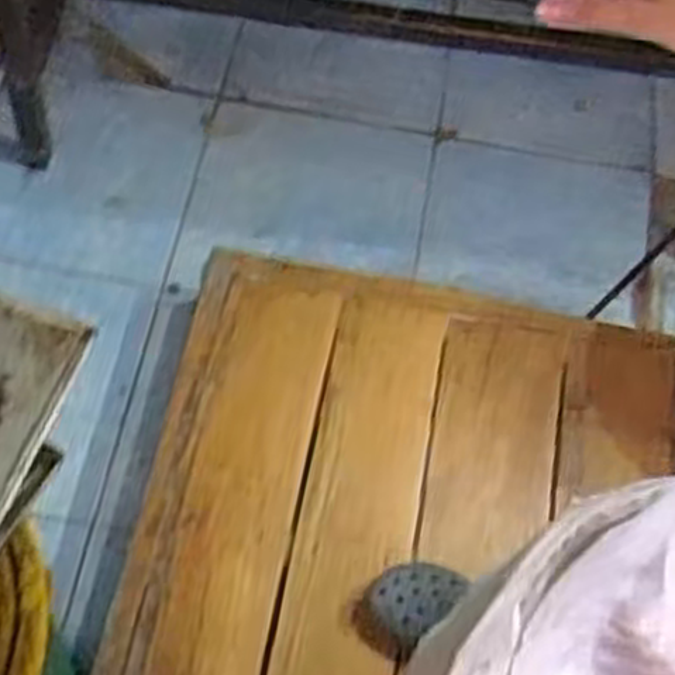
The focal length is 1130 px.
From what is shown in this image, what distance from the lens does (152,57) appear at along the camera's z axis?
204.0cm

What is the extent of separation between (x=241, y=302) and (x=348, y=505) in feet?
1.08

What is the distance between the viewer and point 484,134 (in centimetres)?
206.1

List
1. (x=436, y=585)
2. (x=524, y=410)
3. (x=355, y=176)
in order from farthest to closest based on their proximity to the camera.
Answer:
(x=355, y=176), (x=524, y=410), (x=436, y=585)

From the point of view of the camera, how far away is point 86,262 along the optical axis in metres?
1.86

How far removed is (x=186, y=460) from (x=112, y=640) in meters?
0.24

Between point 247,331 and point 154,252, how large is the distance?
325 mm

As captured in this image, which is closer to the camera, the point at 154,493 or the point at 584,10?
the point at 584,10

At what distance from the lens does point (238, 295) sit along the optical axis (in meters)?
1.66

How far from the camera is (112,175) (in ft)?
6.26

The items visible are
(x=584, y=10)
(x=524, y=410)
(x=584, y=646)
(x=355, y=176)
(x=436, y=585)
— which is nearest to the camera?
(x=584, y=646)

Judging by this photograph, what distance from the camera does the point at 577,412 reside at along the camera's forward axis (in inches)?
63.88

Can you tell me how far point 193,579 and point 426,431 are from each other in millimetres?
373

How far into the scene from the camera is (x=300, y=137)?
2.00 m

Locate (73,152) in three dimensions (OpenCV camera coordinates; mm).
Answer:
(-449, -316, 1928)

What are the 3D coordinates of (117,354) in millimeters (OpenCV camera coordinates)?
(-344, 24, 1803)

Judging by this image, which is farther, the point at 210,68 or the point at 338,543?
the point at 210,68

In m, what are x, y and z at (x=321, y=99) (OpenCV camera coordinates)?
(-0.028, -0.434, 2.033)

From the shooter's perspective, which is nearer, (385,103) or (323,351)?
(323,351)

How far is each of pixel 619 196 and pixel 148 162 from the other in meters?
0.83

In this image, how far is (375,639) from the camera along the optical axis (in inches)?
58.34

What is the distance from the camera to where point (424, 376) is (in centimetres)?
164.2

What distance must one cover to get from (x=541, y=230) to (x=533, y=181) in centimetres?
11.7
